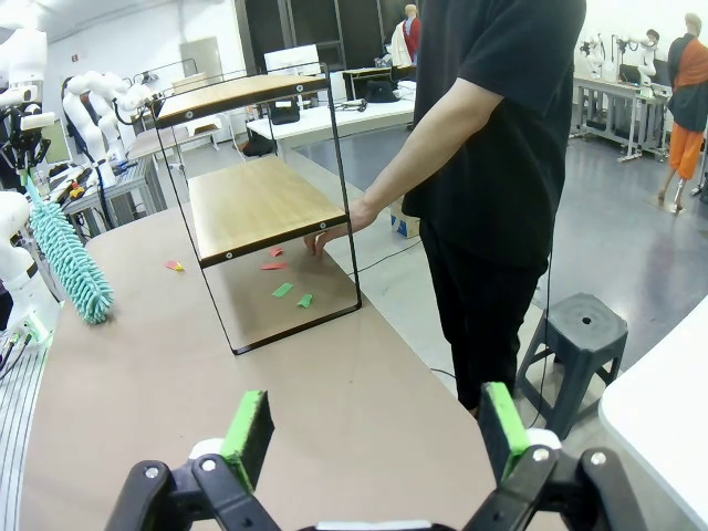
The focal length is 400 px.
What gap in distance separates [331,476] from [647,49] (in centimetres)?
512.1

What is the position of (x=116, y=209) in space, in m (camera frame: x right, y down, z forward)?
(-1.536, -0.430, 2.239)

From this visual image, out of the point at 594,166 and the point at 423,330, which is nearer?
the point at 423,330

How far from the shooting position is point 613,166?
3357mm

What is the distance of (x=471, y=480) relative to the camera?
356 mm

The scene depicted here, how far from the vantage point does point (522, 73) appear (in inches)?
17.71

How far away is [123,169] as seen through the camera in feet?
7.504

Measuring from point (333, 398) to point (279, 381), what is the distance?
0.083 meters

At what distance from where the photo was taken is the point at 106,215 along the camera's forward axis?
2.098 m

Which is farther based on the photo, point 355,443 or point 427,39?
point 427,39

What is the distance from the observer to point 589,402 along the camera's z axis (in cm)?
122.9

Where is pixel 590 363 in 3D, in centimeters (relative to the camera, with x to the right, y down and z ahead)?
(67.7, 25.0, 99.0)

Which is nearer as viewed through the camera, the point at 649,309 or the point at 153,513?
the point at 153,513

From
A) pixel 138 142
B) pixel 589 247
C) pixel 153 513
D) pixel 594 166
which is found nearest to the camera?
pixel 153 513

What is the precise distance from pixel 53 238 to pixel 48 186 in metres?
2.136

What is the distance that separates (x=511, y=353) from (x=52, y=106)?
6.816 meters

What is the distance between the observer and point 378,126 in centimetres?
202.8

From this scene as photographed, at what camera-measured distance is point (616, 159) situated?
350.1 centimetres

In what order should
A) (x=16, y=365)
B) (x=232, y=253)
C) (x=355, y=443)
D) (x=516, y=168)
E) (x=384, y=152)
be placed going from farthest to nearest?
(x=384, y=152) → (x=16, y=365) → (x=516, y=168) → (x=232, y=253) → (x=355, y=443)

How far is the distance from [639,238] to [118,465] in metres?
2.920

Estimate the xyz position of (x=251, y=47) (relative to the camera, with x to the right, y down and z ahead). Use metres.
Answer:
(-1.783, -3.973, 5.975)

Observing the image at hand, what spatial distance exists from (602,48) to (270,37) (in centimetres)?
543.0

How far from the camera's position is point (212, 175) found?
0.786 metres
